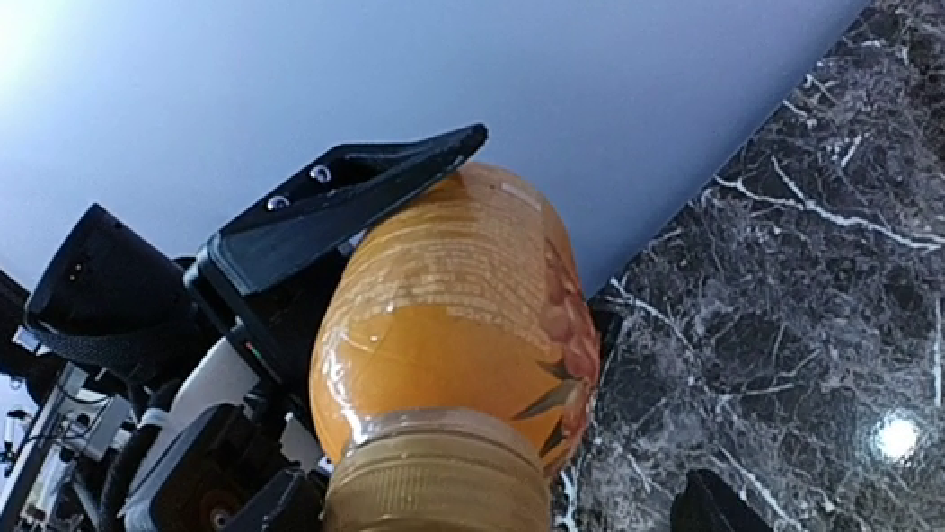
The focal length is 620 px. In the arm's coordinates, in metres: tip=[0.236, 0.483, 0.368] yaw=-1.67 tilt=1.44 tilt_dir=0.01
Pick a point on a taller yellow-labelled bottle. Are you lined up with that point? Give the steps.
Taller yellow-labelled bottle: at (455, 362)
Where the gripper would land if it went straight down: (499, 504)
Error right in the picture ≈ 0.000 m
Error up in the picture ≈ 0.025 m
Picture right, in the arm's axes = (cos(yaw), sin(yaw)) = (cos(-1.67), sin(-1.67)) = (-0.099, -0.995)
Picture up, in the arm's axes = (-sin(yaw), cos(yaw)) = (0.995, -0.099)
Move = error right * picture right + error up * picture up = 0.000 * (-0.099, -0.995) + 0.025 * (0.995, -0.099) = (0.025, -0.002) m
Target = tip + move = (0.236, 0.483) + (0.025, -0.002) = (0.261, 0.481) m
Length of the move = sqrt(0.025^2 + (-0.002)^2) = 0.025 m
Lined up (within 0.02 m)? 0.025 >= 0.02, so no
